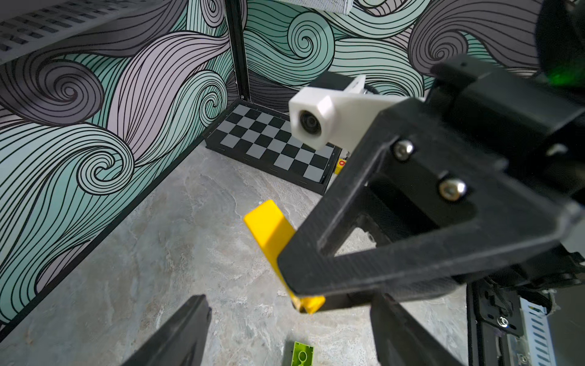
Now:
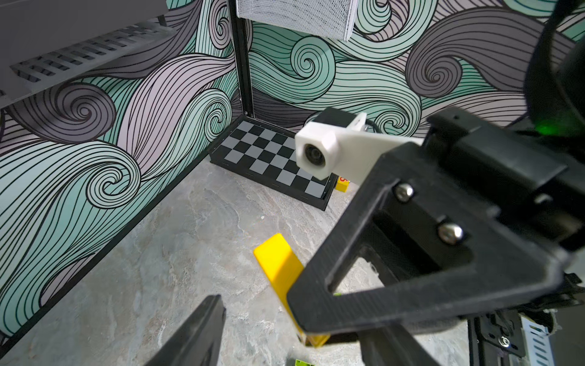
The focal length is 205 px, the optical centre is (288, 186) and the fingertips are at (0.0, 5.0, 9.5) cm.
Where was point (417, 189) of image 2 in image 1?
[418, 145]
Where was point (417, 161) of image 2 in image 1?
[418, 116]
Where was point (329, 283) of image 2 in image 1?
[322, 246]
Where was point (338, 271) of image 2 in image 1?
[332, 236]
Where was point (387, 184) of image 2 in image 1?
[385, 142]
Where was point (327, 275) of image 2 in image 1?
[320, 237]
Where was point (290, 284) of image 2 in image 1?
[281, 248]
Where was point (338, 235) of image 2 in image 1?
[332, 197]
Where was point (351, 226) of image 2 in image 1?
[346, 187]
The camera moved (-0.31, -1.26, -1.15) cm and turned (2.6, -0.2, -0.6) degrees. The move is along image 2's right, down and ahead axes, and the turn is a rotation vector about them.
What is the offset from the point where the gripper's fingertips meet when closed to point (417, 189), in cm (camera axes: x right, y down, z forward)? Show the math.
Same point in image 1: (418, 145)
Lens distortion: small
With the camera's turn undone = (418, 145) rotated by (-2.6, 0.2, 0.6) degrees = (418, 156)
Shift in y = 156 − 189 = -33 px
Pixels from centre = 156 − 186 = -30 px
Depth = (focal length × move down − pixels from centre × move ahead) ÷ shift = (205 × (-1.26) − (-30) × (-1.15)) ÷ (-33) = (-258.3 − 34.5) ÷ (-33) = -292.8 ÷ (-33) = 8.9 cm
Right of the camera = (x − centre x) × depth ÷ focal length = (417 − 288) × 8.9 ÷ 205 = 5.6 cm
Down from the camera = (y − centre y) × depth ÷ focal length = (189 − 186) × 8.9 ÷ 205 = 0.1 cm
Offset = (right, down, depth) − fingertips = (5.6, 0.1, 8.9) − (0.0, 5.0, 9.5) = (5.6, -4.9, -0.6) cm
Between the fingers? no
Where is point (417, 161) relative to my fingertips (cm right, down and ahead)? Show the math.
Same point in image 1: (418, 116)
Lens distortion: small
With the camera's turn undone = (418, 116) rotated by (-2.6, 0.2, 0.6) degrees = (418, 127)
Shift in y = 127 − 161 = -34 px
Pixels from centre = 127 − 186 = -59 px
Depth = (focal length × move down − pixels from centre × move ahead) ÷ shift = (205 × (-1.26) − (-59) × (-1.15)) ÷ (-34) = (-258.3 − 67.85) ÷ (-34) = -326.15 ÷ (-34) = 9.6 cm
Right of the camera = (x − centre x) × depth ÷ focal length = (417 − 288) × 9.6 ÷ 205 = 6.0 cm
Down from the camera = (y − centre y) × depth ÷ focal length = (161 − 186) × 9.6 ÷ 205 = -1.2 cm
Offset = (right, down, depth) − fingertips = (6.0, -1.2, 9.6) − (0.0, 5.0, 9.5) = (6.0, -6.2, 0.1) cm
Between the fingers? no
